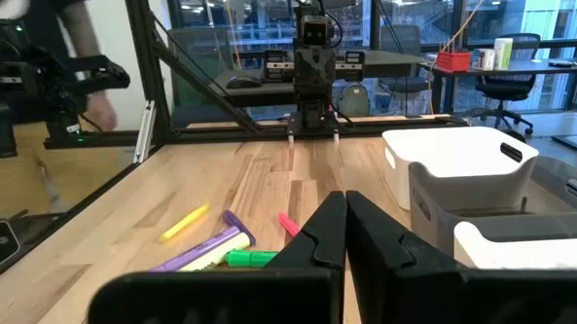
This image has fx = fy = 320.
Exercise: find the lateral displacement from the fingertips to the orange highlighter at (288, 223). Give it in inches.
From here, 1.9 in to the left.

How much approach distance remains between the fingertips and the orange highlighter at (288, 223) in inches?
10.6 in.

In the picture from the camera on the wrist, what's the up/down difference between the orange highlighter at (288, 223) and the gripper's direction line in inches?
Target offset 7.4 in down.

